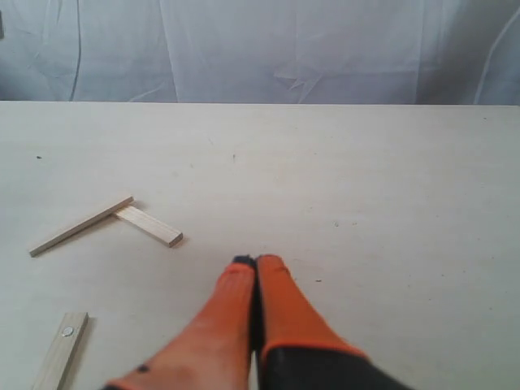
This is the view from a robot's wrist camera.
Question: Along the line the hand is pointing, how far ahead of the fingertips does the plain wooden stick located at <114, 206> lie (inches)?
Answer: 11.4 inches

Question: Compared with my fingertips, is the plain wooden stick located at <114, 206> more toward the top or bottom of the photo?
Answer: top

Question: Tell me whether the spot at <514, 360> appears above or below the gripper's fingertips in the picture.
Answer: below

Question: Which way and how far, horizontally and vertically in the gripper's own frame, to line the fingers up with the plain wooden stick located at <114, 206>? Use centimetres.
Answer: 14.9 centimetres left / 10.5 centimetres down

